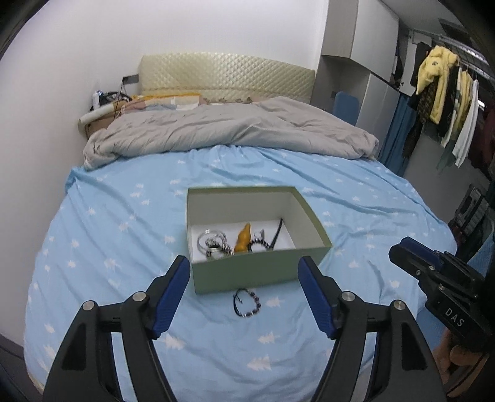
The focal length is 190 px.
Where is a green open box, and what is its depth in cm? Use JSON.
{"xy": [247, 275], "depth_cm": 30.6}
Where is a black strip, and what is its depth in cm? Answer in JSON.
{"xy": [276, 234], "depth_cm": 44.9}
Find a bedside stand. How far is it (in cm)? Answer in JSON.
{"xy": [102, 108], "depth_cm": 106.0}
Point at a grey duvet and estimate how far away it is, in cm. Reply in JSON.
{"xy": [232, 130], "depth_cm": 77.3}
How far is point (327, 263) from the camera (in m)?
0.395
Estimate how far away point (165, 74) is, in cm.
130.6
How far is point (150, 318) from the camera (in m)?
0.064
